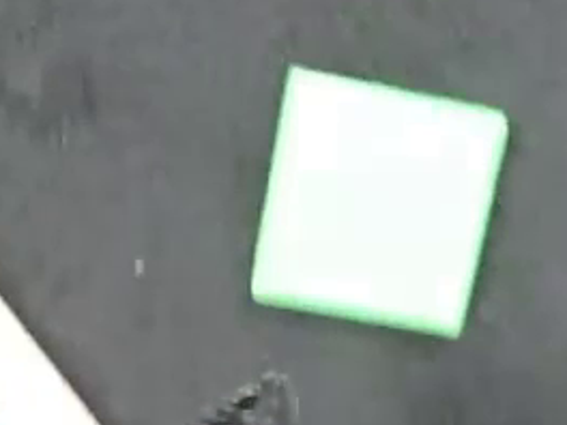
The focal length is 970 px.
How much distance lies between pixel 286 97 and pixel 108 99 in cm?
2.9

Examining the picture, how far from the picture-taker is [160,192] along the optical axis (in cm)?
16.4

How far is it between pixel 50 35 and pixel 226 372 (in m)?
0.06

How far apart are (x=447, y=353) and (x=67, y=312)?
0.07 metres

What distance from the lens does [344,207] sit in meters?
0.16

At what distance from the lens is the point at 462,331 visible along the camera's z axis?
172 millimetres

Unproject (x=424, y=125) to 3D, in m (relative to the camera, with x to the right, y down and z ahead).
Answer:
(0.022, -0.014, 0.155)

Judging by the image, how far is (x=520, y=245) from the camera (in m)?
0.17

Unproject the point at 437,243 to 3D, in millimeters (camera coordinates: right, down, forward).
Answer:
(25, 5, 158)

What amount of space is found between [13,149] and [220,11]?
40 mm

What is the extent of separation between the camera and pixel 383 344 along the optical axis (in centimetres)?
17.2

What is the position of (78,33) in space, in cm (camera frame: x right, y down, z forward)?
(-3.2, -2.8, 15.9)

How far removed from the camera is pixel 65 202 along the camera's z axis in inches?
6.42

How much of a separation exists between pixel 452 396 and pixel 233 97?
0.217 ft

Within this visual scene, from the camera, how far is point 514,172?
0.17 m

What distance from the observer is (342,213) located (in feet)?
0.51

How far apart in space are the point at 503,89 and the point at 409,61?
0.02 m

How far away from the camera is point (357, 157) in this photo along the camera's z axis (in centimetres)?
15.5
